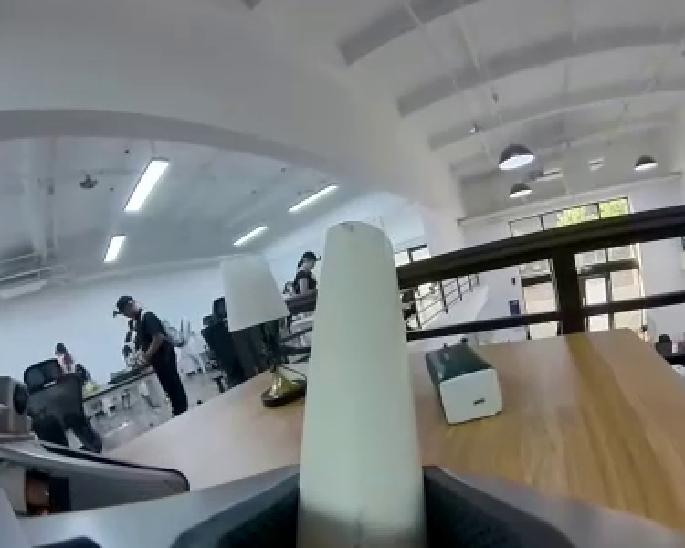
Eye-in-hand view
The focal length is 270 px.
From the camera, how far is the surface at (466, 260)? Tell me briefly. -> The surface at (466, 260) is at a depth of 752 mm.
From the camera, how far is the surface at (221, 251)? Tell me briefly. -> The surface at (221, 251) is at a depth of 6242 mm.
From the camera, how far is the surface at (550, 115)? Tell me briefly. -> The surface at (550, 115) is at a depth of 3995 mm.
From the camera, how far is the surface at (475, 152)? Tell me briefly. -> The surface at (475, 152) is at a depth of 5102 mm.
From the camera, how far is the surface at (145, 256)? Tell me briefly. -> The surface at (145, 256) is at a depth of 5245 mm.
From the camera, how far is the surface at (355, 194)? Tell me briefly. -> The surface at (355, 194) is at a depth of 5721 mm.
